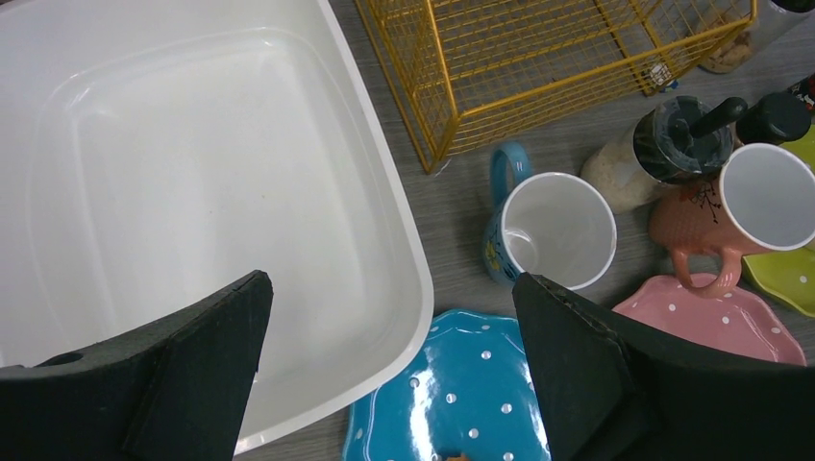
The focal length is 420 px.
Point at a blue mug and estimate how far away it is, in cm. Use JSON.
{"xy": [550, 235], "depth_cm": 34.8}
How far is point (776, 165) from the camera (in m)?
0.317
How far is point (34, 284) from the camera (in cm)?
29.2
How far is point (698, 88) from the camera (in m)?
0.438
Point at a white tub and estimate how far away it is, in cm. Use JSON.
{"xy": [196, 163], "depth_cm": 36.7}
